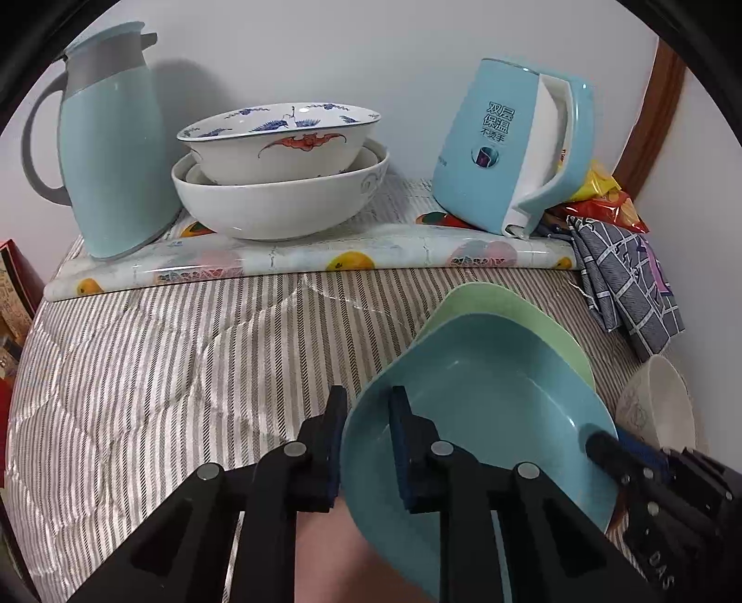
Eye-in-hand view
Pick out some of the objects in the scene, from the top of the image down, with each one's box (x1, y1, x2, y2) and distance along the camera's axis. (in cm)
blue electric kettle: [432, 58, 594, 238]; 20.8 cm
blue floral white bowl: [177, 103, 380, 185]; 14.9 cm
large white bowl: [171, 140, 389, 240]; 17.8 cm
light green bowl: [416, 282, 595, 391]; 20.3 cm

